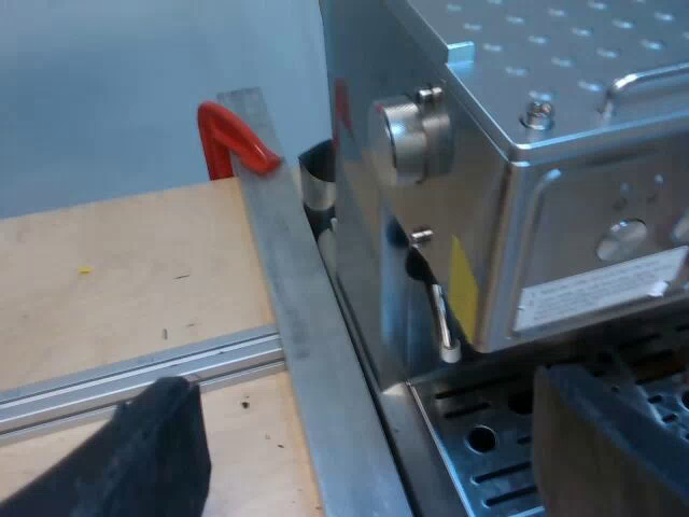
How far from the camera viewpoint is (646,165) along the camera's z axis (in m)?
0.210

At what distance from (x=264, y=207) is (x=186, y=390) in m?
0.502

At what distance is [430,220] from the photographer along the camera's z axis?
281mm

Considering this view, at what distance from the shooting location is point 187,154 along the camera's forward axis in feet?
3.886

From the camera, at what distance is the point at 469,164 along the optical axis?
22.6 cm

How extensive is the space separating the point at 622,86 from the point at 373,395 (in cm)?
30.5

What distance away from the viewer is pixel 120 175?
117.2 centimetres

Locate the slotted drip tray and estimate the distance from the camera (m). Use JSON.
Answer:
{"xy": [484, 452], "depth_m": 0.415}

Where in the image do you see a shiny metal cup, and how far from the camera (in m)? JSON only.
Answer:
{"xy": [318, 178], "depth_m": 0.574}

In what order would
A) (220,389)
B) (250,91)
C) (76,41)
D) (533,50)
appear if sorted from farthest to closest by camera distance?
1. (76,41)
2. (250,91)
3. (220,389)
4. (533,50)

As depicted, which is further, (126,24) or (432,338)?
(126,24)

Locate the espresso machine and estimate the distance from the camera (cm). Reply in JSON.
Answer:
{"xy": [506, 162], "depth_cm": 19.9}

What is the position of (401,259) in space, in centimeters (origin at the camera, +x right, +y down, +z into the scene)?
(2.7, -0.9, 37.3)

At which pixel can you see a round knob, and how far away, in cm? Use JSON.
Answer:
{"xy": [409, 131], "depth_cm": 25.9}

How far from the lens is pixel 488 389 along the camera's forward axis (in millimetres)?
446

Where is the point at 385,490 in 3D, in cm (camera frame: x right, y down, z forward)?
(2.0, 13.3, 40.4)

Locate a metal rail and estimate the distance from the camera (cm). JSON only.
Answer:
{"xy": [297, 323], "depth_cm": 50.0}

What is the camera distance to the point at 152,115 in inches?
44.23

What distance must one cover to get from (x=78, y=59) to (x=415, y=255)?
0.877 meters

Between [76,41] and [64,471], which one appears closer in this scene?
[64,471]

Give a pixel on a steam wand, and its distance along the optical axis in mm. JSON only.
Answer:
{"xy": [443, 323], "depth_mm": 413}

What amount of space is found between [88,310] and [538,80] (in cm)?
47.8

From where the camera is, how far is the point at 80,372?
49.9cm
